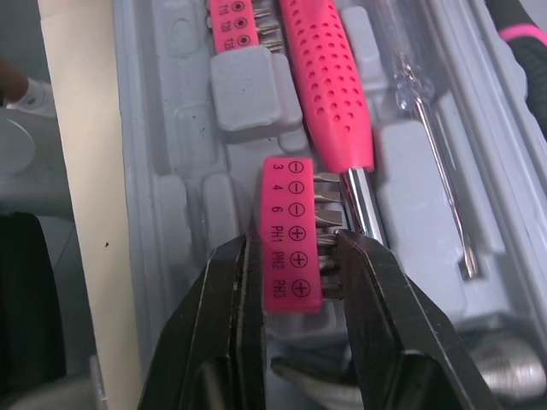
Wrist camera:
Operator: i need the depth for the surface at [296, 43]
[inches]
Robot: 4.6 inches.
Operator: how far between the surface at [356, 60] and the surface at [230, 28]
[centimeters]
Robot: 4.7 centimeters.
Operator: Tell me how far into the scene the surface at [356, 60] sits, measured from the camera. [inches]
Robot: 4.7 inches.
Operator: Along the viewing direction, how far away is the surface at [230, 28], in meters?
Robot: 0.120 meters.
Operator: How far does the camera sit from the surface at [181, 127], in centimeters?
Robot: 12.0 centimeters.
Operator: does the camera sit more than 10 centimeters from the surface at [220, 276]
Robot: No.
